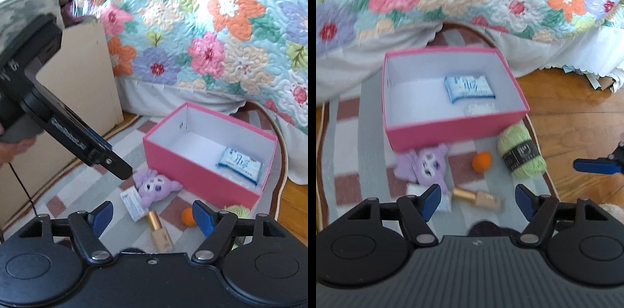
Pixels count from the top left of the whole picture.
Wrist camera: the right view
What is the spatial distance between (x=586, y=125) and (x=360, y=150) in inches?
28.91

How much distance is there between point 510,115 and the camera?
343 mm

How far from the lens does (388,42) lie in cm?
37.0

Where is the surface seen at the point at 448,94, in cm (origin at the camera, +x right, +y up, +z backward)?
(-5.8, 15.5, -44.5)

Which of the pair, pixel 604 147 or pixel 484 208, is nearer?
pixel 484 208

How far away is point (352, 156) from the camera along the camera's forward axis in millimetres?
330

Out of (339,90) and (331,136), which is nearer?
(331,136)

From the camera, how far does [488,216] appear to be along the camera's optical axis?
360mm

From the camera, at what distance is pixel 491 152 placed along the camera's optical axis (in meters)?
0.418

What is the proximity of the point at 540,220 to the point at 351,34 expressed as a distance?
0.498m

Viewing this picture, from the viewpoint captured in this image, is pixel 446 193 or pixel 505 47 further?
pixel 505 47

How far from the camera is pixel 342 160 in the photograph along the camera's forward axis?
0.322 metres

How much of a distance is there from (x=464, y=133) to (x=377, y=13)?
37.9cm

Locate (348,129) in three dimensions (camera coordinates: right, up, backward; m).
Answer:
(-0.290, 0.055, -0.348)

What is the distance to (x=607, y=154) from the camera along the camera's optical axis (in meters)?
0.552

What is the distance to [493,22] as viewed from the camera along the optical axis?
14.21 inches

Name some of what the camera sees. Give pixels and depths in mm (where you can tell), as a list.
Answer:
- clear packet (480,109)
- pink box (455,131): 344 mm

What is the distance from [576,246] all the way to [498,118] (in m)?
0.308
